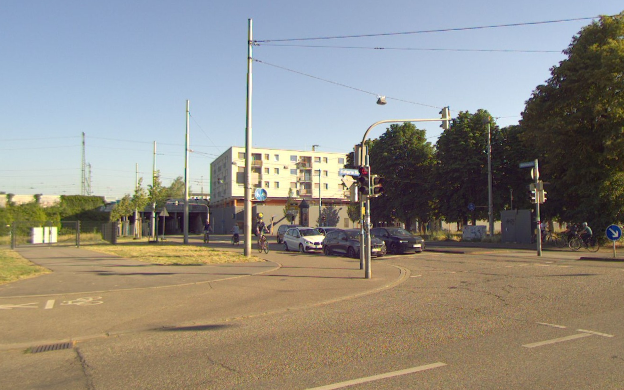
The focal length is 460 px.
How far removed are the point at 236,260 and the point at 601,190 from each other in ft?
84.0

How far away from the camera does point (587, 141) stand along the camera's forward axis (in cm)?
3132

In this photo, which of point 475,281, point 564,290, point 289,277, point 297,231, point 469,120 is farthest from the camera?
point 469,120

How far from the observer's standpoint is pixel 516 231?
118ft

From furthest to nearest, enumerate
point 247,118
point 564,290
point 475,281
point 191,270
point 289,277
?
1. point 247,118
2. point 191,270
3. point 289,277
4. point 475,281
5. point 564,290

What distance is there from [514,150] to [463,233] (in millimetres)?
11993

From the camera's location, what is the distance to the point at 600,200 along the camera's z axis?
31498 mm

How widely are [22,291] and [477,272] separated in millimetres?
11408

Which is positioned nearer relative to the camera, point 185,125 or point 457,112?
point 185,125

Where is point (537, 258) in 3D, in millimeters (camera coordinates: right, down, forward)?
(8504, 2298, 16870)

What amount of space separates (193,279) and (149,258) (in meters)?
7.08

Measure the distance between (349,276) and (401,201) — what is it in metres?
44.2

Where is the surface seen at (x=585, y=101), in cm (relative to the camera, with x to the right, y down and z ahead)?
(1785, -585, 2902)

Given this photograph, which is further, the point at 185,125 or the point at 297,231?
the point at 185,125

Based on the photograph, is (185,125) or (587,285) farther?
(185,125)

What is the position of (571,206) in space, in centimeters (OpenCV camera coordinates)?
(1936, 82, 3321)

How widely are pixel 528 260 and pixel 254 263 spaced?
975cm

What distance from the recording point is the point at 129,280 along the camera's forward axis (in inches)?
491

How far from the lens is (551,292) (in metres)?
9.12

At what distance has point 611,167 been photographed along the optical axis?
1261 inches

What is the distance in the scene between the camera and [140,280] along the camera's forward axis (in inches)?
489

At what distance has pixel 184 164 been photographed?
34981 millimetres

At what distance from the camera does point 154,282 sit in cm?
1222
